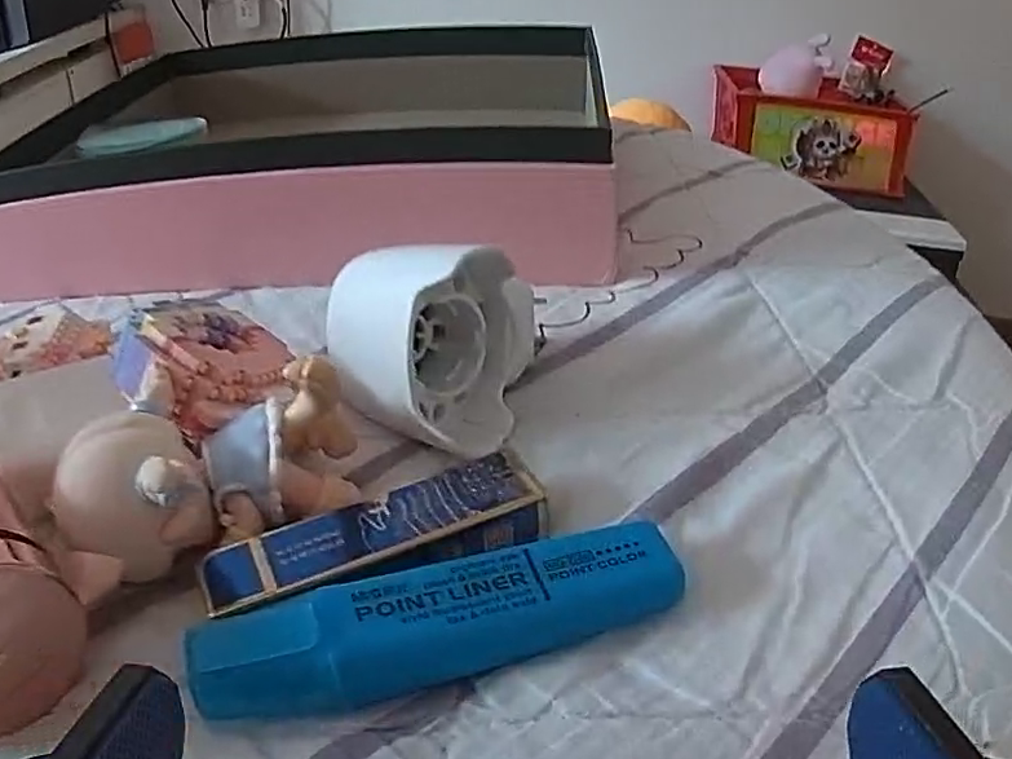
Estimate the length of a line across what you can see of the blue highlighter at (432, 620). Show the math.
Physical size ≈ 2.4 cm
Opposite edges: (418, 569), (450, 682)
Size in pixels = √((450 − 418)² + (682 − 569)²) = 117 px
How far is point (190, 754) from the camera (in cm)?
13.8
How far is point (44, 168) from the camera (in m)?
0.266
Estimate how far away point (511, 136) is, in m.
0.256
